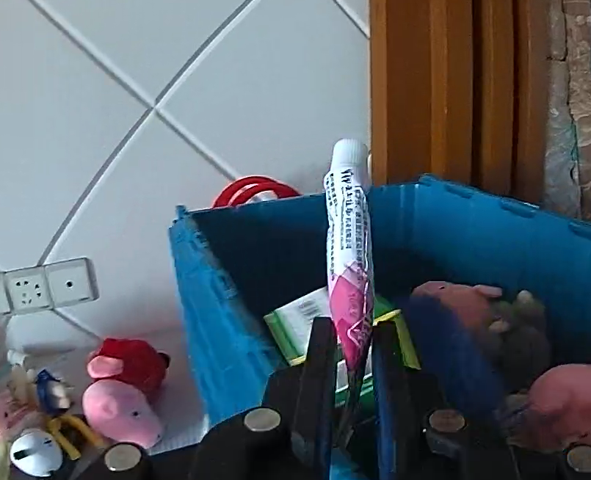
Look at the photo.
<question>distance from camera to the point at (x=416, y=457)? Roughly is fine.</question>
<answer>~73 millimeters.</answer>
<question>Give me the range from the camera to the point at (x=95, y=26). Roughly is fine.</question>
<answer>~676 millimeters.</answer>
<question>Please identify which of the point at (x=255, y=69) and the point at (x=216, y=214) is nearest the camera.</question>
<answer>The point at (x=216, y=214).</answer>
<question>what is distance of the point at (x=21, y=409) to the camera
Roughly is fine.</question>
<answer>~527 millimeters.</answer>
